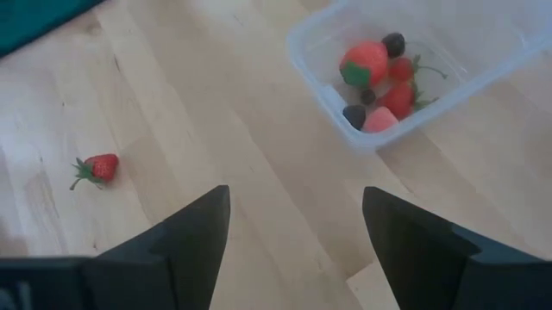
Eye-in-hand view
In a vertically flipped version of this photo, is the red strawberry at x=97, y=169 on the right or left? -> Left
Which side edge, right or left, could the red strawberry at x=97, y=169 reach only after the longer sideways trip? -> Right
